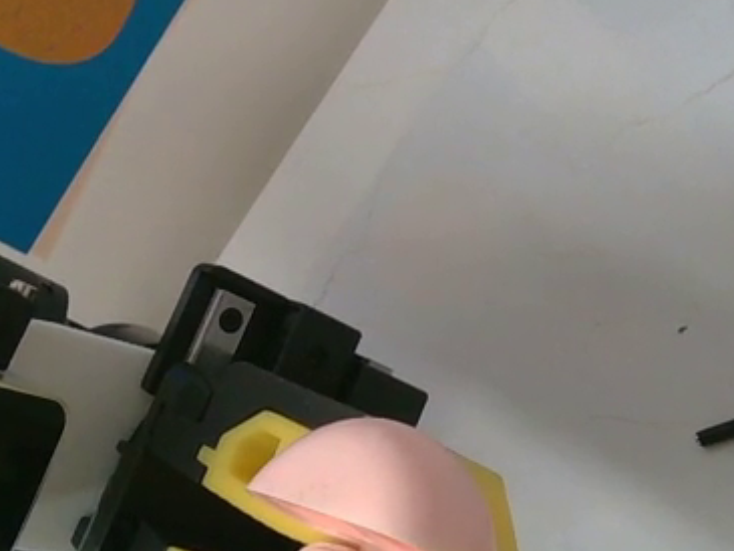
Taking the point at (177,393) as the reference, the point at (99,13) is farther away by 50.7cm.
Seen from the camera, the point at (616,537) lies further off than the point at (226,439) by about 13.1cm.
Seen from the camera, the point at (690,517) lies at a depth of 26.6cm.
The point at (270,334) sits 19.3cm from the camera.
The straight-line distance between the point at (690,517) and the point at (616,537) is 3.0cm.
